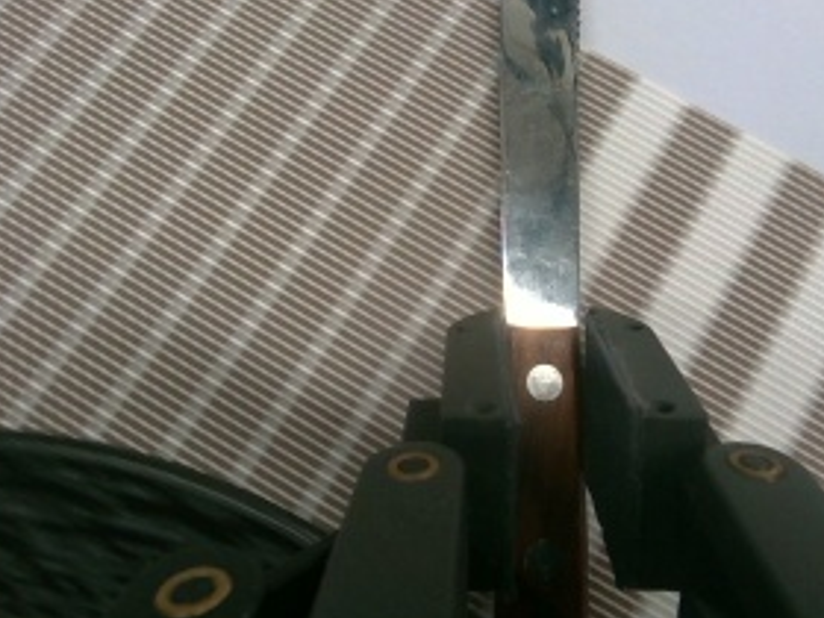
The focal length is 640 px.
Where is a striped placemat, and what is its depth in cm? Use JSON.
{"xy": [180, 160], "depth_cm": 11.8}
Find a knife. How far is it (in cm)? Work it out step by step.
Pixel: (540, 613)
Edges: (507, 326), (578, 326)
Span in pixels = 578 - 507 = 71 px
Real span ≈ 1.0 cm
Distance from the camera = focal length * real span / span in pixels = 640 * 1.0 / 71 = 9.0 cm
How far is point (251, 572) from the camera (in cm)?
6.0
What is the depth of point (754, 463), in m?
0.071
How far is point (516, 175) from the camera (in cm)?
9.8
